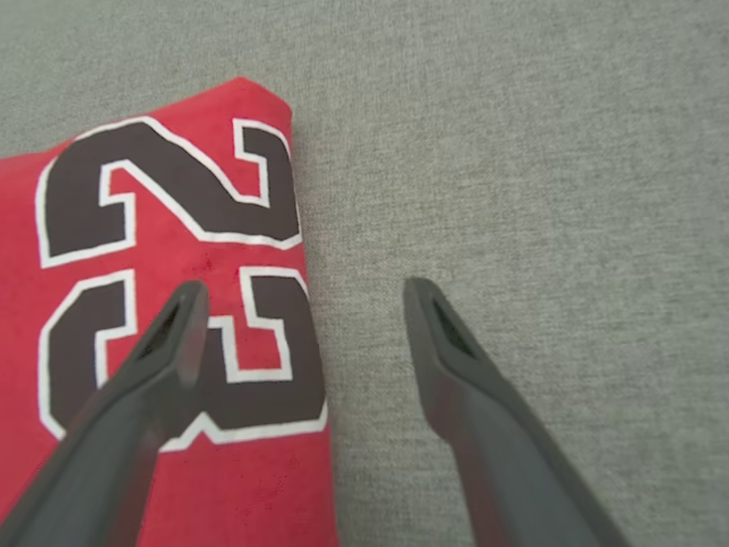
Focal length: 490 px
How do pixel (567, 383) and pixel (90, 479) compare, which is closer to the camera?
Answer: pixel (90, 479)
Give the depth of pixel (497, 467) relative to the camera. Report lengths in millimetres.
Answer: 73
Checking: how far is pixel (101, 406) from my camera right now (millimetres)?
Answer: 70
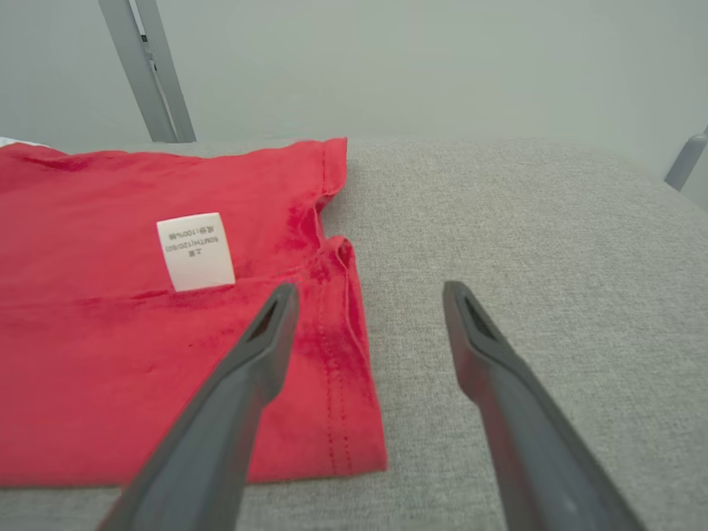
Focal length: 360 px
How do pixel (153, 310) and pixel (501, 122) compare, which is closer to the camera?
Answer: pixel (153, 310)
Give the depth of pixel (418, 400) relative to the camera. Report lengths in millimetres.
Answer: 144
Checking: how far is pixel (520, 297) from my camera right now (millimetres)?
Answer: 185
